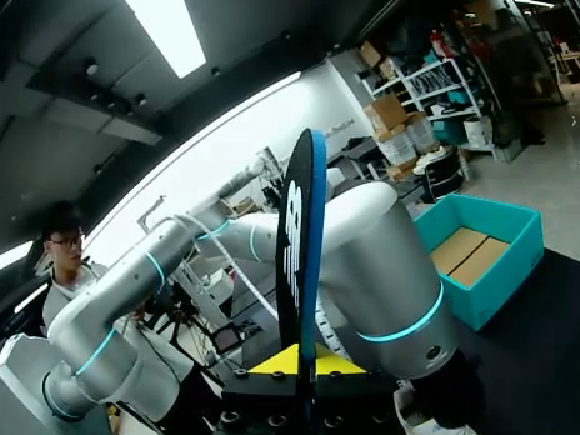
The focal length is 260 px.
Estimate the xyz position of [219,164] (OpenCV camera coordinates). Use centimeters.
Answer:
(-127.6, -97.6, 458.6)

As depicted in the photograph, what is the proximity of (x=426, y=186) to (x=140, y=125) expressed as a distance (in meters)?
3.863

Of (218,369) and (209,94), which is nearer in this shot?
(218,369)

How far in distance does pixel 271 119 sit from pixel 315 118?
2.623 feet

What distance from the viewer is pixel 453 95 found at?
107.36 inches

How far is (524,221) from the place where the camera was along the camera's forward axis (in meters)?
0.466

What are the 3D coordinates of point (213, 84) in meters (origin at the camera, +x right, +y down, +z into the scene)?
(-1.449, -2.508, 4.324)

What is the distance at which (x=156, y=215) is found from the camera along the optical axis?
1.966 meters

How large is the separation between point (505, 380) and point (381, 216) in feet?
1.487

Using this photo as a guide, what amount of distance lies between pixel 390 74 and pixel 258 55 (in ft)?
7.980

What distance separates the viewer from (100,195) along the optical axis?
4331 millimetres

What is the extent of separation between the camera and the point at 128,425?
2.201m

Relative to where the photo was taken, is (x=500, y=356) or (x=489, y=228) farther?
(x=489, y=228)

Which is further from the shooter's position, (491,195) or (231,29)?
(231,29)

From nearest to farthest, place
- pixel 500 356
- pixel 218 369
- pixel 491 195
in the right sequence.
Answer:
pixel 500 356
pixel 218 369
pixel 491 195

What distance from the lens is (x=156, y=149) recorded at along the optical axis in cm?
440.9

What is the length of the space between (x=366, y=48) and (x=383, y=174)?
2.584 metres

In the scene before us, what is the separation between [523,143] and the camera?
226.8cm

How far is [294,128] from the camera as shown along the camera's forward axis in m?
4.629

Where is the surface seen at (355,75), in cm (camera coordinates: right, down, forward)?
(122.5, -284.7, 455.5)

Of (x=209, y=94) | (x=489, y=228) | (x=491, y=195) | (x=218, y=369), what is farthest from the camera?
(x=209, y=94)

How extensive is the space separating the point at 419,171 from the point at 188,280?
1938mm

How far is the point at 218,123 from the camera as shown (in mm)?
4434
